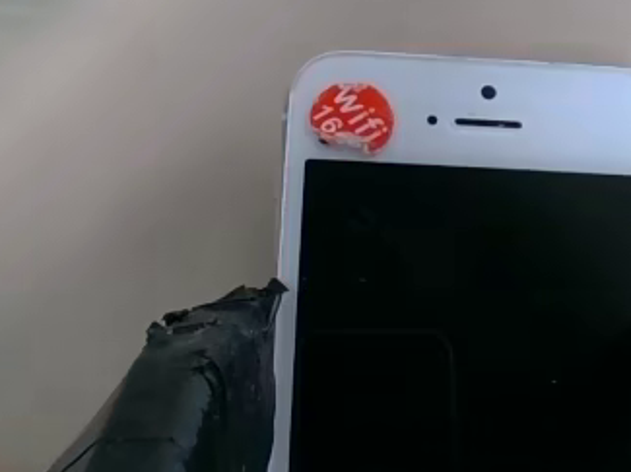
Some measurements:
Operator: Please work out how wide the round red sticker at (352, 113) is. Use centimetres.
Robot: 1.2 cm
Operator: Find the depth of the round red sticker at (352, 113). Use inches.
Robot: 4.3 in
